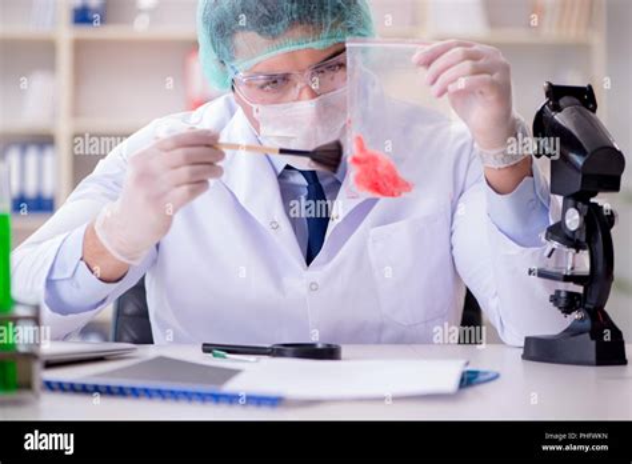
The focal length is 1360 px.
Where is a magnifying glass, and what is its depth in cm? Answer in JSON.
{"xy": [282, 350], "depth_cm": 142.4}
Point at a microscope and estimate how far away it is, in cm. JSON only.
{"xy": [579, 230], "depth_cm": 143.3}
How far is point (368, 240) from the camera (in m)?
1.775
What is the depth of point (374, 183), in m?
1.595
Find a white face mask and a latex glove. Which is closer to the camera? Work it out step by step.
White face mask: at (303, 124), depth ≈ 170.0 cm
Latex glove: at (158, 192), depth ≈ 152.0 cm
Compare the depths: 152.0 < 170.0
Closer to the camera: latex glove
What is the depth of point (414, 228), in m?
1.784
